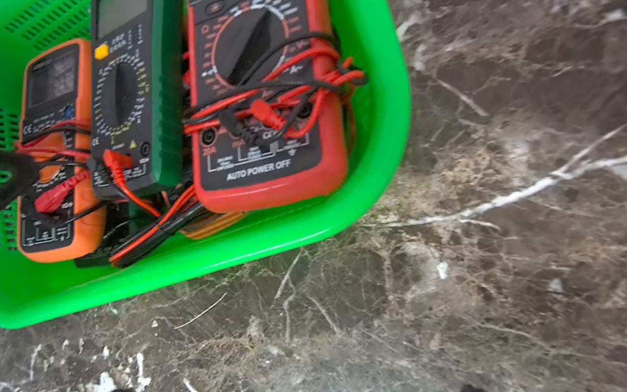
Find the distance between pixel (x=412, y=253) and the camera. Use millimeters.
around 254 mm
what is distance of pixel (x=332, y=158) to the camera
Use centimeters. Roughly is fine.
around 17 cm
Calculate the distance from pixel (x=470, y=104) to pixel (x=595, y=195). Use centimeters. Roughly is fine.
around 9 cm
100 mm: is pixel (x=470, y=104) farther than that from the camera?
yep
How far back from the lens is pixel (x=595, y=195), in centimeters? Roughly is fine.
around 23 cm
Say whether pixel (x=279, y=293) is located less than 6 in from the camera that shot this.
nope
